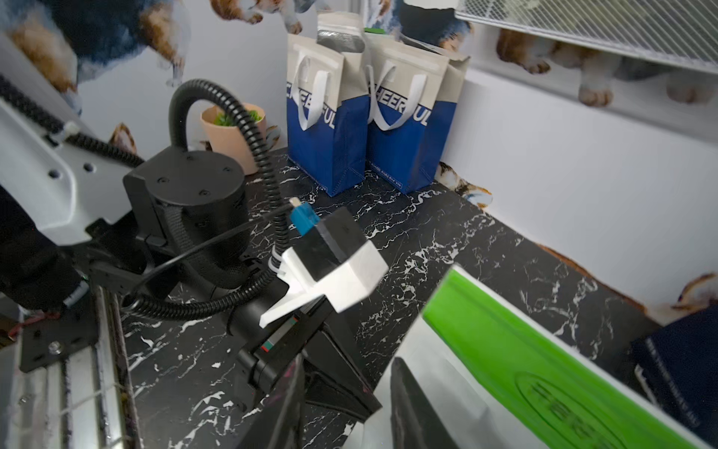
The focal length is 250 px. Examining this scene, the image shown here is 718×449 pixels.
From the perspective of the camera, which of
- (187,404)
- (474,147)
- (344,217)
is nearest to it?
(344,217)

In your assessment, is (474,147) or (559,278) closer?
(559,278)

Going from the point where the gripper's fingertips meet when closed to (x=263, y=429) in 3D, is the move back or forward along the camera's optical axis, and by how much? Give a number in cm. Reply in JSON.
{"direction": "back", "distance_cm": 3.2}

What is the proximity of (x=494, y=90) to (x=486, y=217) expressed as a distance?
0.840 ft

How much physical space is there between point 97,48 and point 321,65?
1.353 ft

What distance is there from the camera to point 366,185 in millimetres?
632

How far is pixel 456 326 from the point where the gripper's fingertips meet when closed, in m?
0.054

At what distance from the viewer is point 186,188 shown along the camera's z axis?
0.155 meters

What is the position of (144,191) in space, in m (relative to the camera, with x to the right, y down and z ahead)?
(-0.129, -0.022, 0.158)

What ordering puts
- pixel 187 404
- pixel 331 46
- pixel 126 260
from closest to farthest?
1. pixel 126 260
2. pixel 187 404
3. pixel 331 46

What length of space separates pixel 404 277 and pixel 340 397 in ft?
0.969

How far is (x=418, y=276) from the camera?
1.473 feet

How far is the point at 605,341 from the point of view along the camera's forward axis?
394mm

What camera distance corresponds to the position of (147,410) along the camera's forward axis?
0.287 meters

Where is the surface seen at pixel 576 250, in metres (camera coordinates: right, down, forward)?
(0.466, 0.043, 0.511)

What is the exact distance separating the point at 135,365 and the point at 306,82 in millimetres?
509

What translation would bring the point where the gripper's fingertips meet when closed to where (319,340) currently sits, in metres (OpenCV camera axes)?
(-0.021, 0.023, 0.081)

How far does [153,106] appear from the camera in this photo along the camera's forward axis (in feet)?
1.813

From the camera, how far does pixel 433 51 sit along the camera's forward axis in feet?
1.617

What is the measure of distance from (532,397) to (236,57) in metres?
0.751

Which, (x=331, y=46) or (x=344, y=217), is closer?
(x=344, y=217)

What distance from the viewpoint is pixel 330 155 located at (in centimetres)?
52.9

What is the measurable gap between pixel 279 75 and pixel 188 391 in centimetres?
68.5

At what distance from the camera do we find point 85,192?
0.562 feet

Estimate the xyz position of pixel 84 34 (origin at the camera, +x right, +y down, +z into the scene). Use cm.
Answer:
(-46.5, -31.9, 44.2)

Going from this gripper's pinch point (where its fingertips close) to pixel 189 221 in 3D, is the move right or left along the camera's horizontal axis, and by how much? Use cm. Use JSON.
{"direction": "left", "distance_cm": 9.6}

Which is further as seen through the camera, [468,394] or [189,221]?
[189,221]
